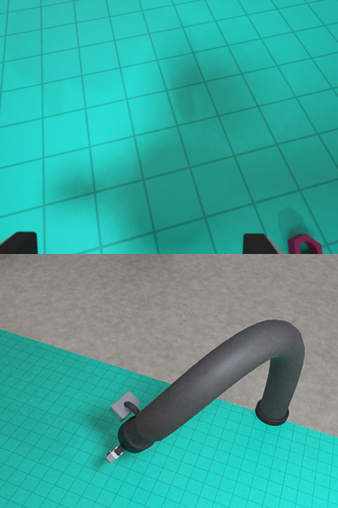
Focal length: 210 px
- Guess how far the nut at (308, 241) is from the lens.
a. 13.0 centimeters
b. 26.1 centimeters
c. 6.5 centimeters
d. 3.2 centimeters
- a
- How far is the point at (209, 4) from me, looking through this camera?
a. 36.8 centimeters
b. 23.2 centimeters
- b
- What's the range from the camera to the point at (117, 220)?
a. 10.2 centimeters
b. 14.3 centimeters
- b
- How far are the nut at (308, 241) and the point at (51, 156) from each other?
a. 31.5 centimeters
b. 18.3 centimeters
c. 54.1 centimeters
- b
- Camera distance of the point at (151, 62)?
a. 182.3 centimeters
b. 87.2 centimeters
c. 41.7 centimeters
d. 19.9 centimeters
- d
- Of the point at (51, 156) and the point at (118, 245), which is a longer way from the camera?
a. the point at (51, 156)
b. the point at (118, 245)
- a
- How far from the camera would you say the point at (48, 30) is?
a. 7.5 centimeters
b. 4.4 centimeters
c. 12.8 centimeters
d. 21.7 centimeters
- d
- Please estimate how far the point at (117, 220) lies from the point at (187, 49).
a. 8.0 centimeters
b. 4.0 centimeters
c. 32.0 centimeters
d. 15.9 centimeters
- d
